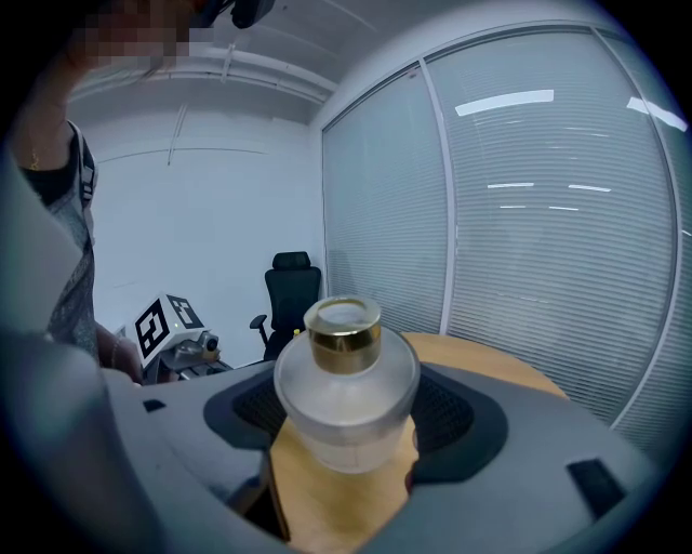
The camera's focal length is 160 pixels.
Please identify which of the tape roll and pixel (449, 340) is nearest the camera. I can't find the tape roll in this picture.
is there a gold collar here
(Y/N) Y
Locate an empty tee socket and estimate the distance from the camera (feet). This image doesn't seem to have an empty tee socket in it.
